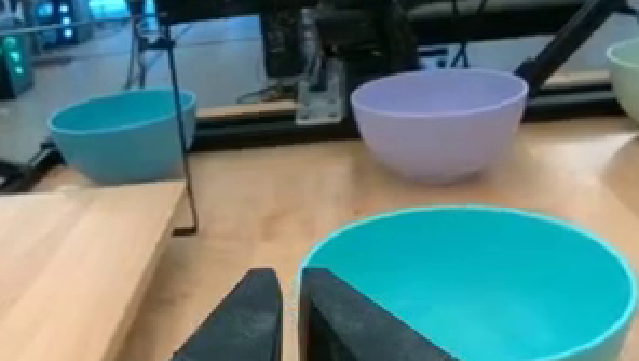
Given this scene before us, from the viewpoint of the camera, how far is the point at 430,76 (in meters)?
0.72

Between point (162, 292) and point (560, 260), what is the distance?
0.856ft

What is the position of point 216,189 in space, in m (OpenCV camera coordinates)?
(-0.099, 0.008, 0.662)

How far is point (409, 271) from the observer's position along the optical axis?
402 mm

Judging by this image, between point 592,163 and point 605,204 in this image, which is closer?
point 605,204

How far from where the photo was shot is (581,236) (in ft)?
1.16

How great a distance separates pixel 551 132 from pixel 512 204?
177 millimetres

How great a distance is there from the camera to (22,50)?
3.88 m

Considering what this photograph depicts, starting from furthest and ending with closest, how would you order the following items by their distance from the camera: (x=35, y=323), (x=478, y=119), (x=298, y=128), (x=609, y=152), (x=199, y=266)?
(x=298, y=128) → (x=609, y=152) → (x=478, y=119) → (x=199, y=266) → (x=35, y=323)

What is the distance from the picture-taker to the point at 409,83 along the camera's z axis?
0.71 metres

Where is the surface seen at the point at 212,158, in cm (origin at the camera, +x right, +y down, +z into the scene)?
(-11.6, -2.3, 74.4)

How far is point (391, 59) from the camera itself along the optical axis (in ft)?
2.47

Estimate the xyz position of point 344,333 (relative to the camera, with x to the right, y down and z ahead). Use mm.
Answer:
(3, 18, 83)

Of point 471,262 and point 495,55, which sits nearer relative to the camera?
point 471,262

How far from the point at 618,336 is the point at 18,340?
0.29 meters

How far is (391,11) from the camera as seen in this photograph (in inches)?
28.42

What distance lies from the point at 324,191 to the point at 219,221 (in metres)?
0.10

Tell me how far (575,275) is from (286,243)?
0.24m

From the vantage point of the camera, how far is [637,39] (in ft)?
2.42

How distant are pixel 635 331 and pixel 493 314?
86mm

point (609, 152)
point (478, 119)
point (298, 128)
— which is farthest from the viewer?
point (298, 128)

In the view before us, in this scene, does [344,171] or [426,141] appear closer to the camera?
[426,141]

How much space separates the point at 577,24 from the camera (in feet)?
2.46
